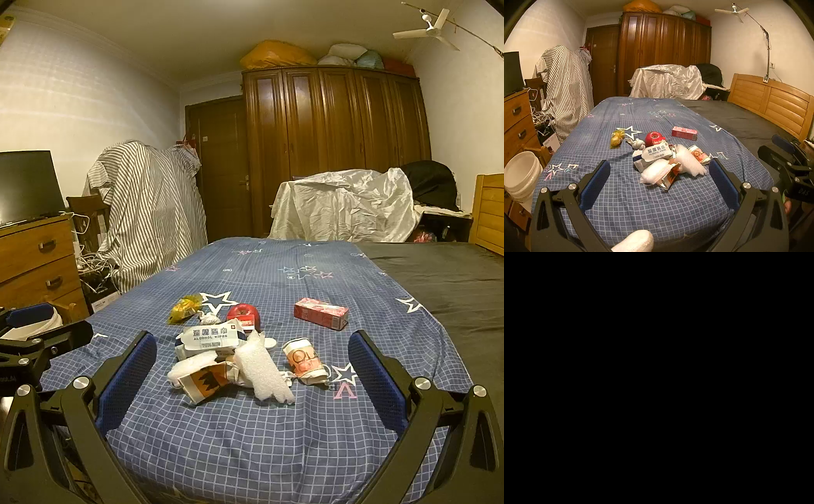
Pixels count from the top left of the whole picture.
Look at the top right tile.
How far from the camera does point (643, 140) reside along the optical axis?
1.795 ft

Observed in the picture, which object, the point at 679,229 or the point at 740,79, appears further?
the point at 740,79

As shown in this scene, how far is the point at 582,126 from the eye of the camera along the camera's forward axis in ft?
1.97

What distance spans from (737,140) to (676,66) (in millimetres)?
1772

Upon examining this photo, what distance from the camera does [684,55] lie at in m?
2.03

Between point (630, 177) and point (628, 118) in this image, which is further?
point (628, 118)

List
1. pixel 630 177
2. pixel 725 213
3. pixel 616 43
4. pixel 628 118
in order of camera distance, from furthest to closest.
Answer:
1. pixel 616 43
2. pixel 628 118
3. pixel 630 177
4. pixel 725 213

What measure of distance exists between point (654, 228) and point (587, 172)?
0.850 ft

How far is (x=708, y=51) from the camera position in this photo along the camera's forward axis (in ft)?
6.82

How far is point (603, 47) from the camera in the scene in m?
2.01

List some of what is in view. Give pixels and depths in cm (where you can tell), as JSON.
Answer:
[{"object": "orange-and-white wrapper", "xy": [669, 177], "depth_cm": 31.0}, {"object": "yellow wrapper", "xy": [616, 138], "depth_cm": 46.8}, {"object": "red apple", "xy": [652, 138], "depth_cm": 47.6}, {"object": "crumpled tissue", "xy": [638, 144], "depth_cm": 45.4}, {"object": "white bucket", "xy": [520, 174]}, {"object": "wooden headboard", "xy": [775, 105]}]

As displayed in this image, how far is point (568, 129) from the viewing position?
41.66 inches

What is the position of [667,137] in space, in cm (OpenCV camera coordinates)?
(4.1, 4.3, 59.9)

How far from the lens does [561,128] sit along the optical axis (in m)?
0.93

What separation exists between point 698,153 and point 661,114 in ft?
1.75

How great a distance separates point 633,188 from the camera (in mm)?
300

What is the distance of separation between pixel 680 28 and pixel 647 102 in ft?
6.34

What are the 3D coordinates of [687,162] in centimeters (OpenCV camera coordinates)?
(8.5, 10.5, 35.3)
